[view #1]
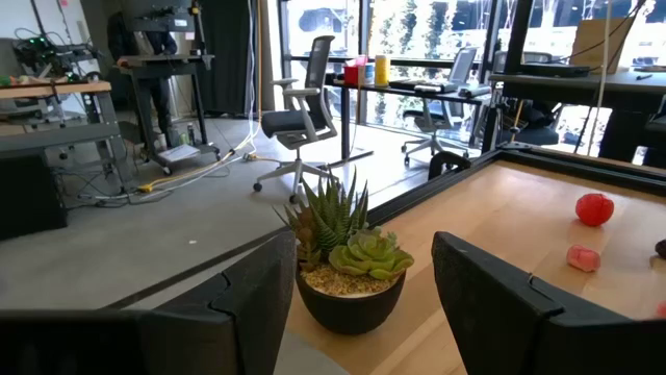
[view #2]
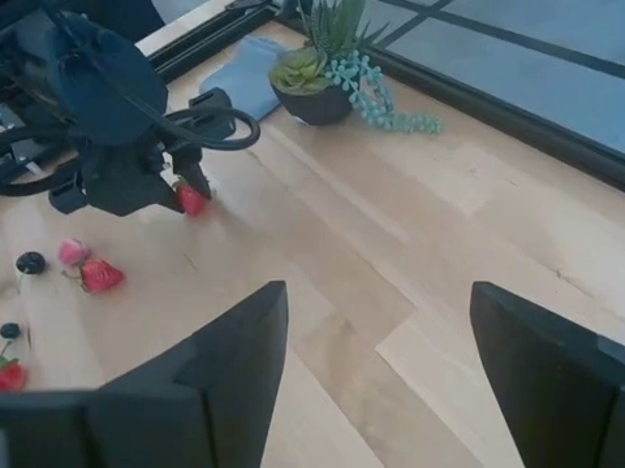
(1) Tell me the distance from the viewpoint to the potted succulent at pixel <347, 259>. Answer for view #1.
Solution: Its depth is about 0.30 metres.
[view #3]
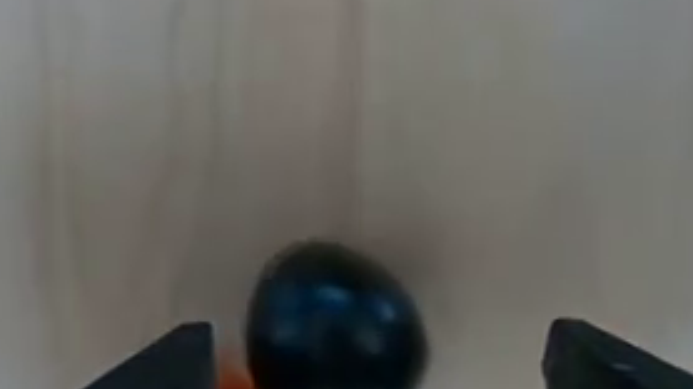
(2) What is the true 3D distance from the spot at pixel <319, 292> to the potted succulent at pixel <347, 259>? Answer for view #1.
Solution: Somewhere around 0.04 metres.
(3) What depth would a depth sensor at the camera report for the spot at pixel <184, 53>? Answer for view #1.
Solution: Estimated at 3.01 metres.
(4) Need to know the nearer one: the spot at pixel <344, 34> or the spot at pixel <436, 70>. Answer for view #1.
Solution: The spot at pixel <436, 70>, by the look of it.
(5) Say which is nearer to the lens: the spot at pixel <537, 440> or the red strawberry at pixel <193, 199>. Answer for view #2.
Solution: The spot at pixel <537, 440> sits closer.
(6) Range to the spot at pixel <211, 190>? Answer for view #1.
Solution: I'd estimate 2.79 metres.
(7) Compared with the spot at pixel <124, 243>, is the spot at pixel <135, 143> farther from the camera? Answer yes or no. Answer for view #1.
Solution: yes
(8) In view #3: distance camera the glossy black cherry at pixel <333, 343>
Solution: Close to 0.11 metres.
